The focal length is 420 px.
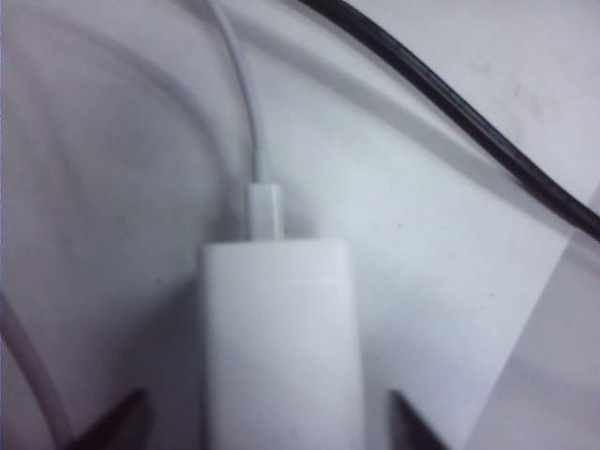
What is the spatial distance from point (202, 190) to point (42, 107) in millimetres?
47

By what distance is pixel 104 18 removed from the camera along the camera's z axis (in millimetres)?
119

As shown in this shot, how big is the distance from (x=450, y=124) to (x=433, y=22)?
34 millimetres

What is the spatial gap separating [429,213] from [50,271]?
0.104 m

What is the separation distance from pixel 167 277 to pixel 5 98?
0.063 m

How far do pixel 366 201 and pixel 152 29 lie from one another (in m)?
0.077

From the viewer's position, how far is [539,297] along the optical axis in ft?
0.426

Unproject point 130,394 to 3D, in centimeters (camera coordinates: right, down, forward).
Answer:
(-4.5, 4.3, 10.9)

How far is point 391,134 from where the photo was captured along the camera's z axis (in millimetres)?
128

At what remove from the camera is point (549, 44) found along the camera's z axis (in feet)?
0.468

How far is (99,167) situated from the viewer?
11.4 centimetres

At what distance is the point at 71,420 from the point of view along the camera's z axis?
10.7 centimetres

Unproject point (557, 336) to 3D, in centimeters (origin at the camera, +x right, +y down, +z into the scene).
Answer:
(7.6, 3.3, 13.0)

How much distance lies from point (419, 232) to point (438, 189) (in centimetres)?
1.4

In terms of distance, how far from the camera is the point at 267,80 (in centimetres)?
12.4

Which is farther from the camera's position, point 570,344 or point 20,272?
point 570,344

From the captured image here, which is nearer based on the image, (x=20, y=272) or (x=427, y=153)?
(x=20, y=272)

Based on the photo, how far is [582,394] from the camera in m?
0.130

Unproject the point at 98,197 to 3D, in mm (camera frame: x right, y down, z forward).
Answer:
(-55, -8, 113)

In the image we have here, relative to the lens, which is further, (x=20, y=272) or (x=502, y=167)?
(x=502, y=167)

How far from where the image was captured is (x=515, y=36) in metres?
0.141
